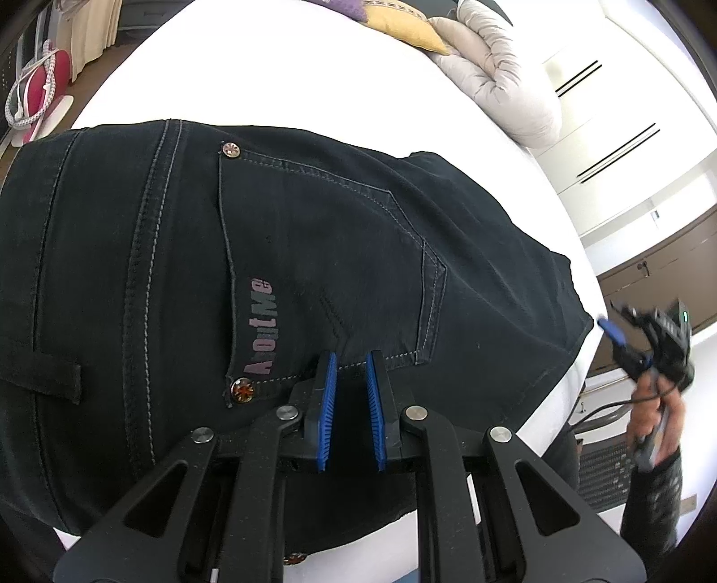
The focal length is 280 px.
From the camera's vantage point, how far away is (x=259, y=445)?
0.212 ft

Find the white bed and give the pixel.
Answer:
(278, 81)

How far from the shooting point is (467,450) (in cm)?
6.7

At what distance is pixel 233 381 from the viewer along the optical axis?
0.103m

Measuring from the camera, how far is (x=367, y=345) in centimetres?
14.4

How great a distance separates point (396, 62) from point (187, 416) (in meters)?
0.836

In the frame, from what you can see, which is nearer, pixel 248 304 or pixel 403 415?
pixel 403 415

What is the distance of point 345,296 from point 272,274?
40 millimetres

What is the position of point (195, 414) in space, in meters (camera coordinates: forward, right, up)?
(0.090, -0.061, -0.048)

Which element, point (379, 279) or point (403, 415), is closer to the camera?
point (403, 415)

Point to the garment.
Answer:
[534, 329]

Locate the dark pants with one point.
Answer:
[336, 251]

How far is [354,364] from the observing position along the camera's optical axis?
0.447 ft

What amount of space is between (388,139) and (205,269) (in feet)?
0.985

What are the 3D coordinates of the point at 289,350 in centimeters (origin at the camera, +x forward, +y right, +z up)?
(12.0, -2.7, -2.6)

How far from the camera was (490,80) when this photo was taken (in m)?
0.784

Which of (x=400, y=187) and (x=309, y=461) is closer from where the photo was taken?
(x=309, y=461)

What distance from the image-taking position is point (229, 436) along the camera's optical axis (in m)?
0.072

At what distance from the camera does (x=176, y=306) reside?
0.097 m

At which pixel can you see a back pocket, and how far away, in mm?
(323, 269), 139 mm
